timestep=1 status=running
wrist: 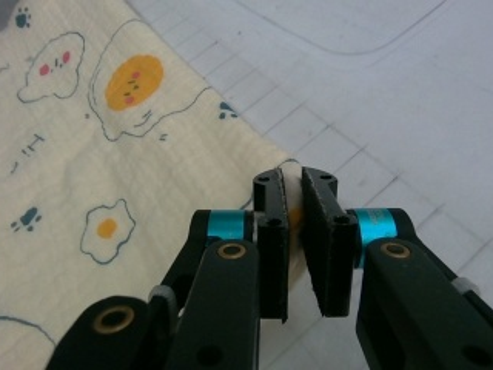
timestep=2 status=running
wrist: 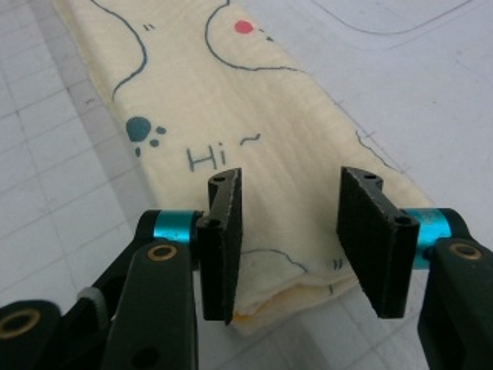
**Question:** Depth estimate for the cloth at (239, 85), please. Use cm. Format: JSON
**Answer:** {"result_cm": 11.7}

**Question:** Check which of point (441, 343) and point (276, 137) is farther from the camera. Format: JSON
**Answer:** {"result": "point (276, 137)"}

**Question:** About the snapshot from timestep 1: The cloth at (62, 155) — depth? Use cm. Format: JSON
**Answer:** {"result_cm": 18.9}

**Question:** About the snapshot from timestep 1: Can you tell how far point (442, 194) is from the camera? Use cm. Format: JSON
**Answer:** {"result_cm": 12.7}

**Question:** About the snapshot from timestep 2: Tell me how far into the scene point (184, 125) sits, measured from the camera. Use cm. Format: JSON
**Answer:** {"result_cm": 10.8}

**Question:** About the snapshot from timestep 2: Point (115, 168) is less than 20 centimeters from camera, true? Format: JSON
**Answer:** {"result": true}

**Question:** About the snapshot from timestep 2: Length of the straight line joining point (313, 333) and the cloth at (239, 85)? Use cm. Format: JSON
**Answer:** {"result_cm": 8.4}

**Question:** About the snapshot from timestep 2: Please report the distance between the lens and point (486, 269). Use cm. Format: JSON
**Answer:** {"result_cm": 5.9}

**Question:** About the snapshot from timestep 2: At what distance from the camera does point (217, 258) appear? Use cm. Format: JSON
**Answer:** {"result_cm": 6.8}

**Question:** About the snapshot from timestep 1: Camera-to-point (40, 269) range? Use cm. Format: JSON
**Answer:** {"result_cm": 15.5}

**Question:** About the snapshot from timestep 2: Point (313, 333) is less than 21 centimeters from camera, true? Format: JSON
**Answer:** {"result": true}

